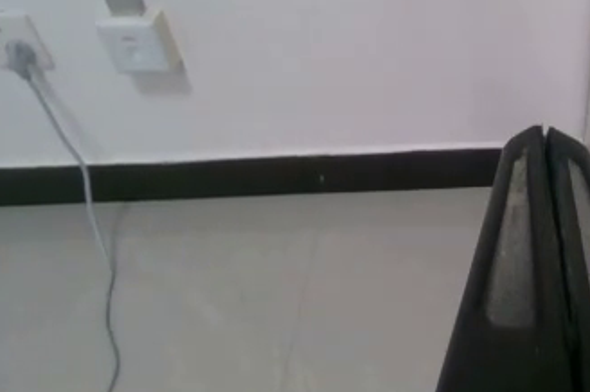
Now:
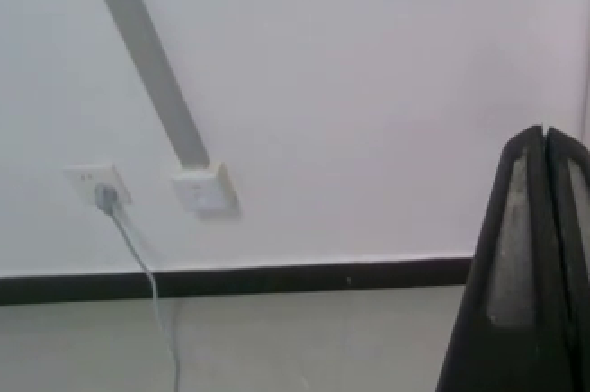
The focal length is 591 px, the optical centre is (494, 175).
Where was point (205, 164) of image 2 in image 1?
[140, 10]
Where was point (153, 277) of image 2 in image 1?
[87, 173]
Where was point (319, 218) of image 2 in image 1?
[283, 92]
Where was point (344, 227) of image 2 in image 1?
[314, 106]
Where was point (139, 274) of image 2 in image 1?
[72, 168]
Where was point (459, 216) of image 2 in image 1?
[452, 92]
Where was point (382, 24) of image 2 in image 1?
out of view
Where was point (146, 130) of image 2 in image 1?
out of view
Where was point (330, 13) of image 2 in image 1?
out of view
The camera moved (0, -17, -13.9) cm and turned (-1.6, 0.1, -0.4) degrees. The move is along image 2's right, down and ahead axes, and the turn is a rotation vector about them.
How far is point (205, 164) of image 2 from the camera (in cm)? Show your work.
In image 1: (140, 10)
Lens distortion: small
Without the rotation = (140, 10) rotated by (1.6, -0.1, 0.4) degrees = (137, -11)
Disparity in y = -11 − 164 = -175 px
Pixels from centre = -11 − 175 = -186 px
Depth = (focal length × move down − pixels from centre × move ahead) / disparity = (591 × (-17) − (-186) × (-13.9)) / (-175) = (-10047 − 2585.4) / (-175) = -12632.4 / (-175) = 72.2 cm
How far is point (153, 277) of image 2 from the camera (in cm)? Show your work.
In image 1: (87, 173)
Lens distortion: small
Without the rotation = (87, 173) rotated by (1.6, -0.1, 0.4) degrees = (85, 154)
Disparity in y = 154 − 277 = -123 px
Pixels from centre = 154 − 175 = -21 px
Depth = (focal length × move down − pixels from centre × move ahead) / disparity = (591 × (-17) − (-21) × (-13.9)) / (-123) = (-10047 − 291.9) / (-123) = -10338.9 / (-123) = 84.1 cm
